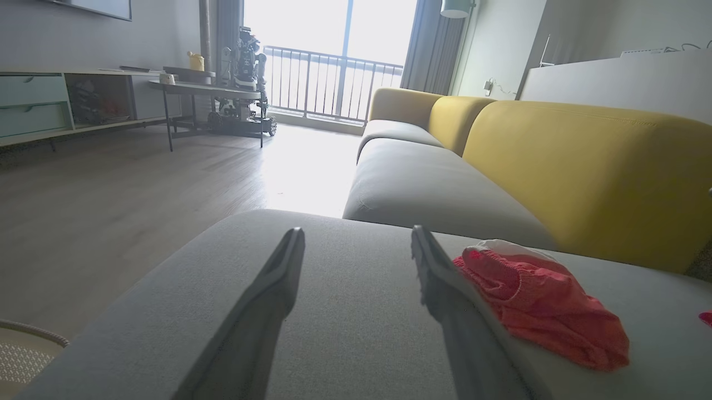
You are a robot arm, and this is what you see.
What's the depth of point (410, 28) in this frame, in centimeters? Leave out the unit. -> 293.3
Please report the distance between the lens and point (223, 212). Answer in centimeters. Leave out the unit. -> 119.3
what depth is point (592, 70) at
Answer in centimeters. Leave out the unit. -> 105.8
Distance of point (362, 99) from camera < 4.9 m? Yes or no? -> yes
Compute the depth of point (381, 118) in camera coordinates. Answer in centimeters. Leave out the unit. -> 256.9
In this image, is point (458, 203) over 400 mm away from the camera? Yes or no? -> yes
